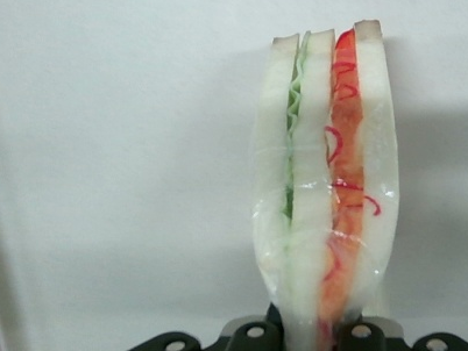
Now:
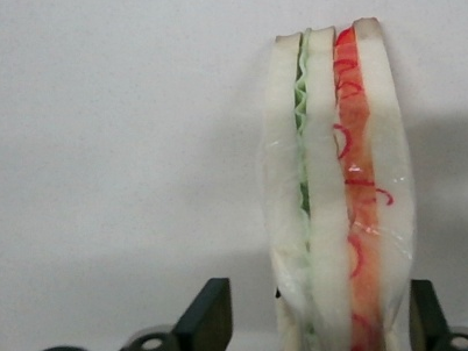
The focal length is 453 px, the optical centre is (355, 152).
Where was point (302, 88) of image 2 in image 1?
moved
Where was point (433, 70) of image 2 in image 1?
[444, 91]
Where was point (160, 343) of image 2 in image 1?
on the gripper
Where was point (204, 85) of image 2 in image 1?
[239, 103]
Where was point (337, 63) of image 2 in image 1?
moved
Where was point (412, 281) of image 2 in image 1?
on the gripper
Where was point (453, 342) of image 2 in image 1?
on the gripper
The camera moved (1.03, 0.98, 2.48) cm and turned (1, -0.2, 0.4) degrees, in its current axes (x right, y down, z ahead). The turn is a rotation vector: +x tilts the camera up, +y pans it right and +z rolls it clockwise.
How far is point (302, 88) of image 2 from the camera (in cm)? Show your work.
In image 1: it moved, so can't triangulate
Depth by eye ≈ 17.1 cm
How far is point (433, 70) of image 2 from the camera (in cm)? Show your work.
In image 1: (444, 91)
Lens distortion: small
With the camera's turn undone = (444, 91) rotated by (-1, 0.2, -0.4) degrees = (445, 98)
Parallax in y = 98 - 70 = 28 px
Pixels from centre = 98 - 152 = -54 px
Depth = (focal length * move down - pixels from centre * move ahead) / parallax = (453 * 0.98 - (-54) * 2.48) / 28 = (443.94 - (-133.92)) / 28 = 577.86 / 28 = 20.6 cm
